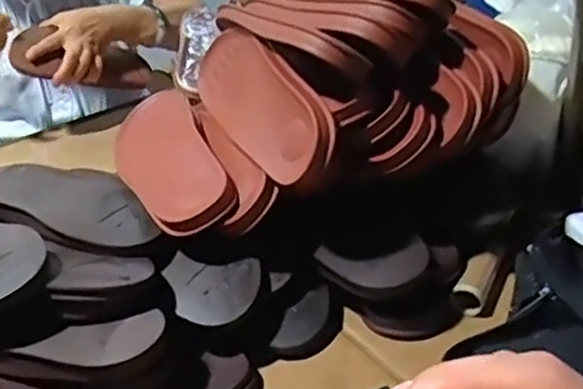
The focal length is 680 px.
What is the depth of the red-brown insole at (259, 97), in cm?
61.6
